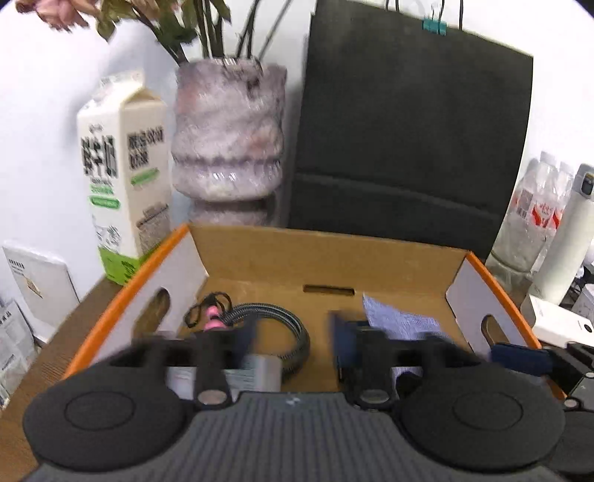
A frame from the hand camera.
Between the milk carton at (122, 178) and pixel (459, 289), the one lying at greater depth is pixel (459, 289).
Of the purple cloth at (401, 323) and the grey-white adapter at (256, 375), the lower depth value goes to the grey-white adapter.
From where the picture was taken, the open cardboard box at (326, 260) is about 0.30 meters away.
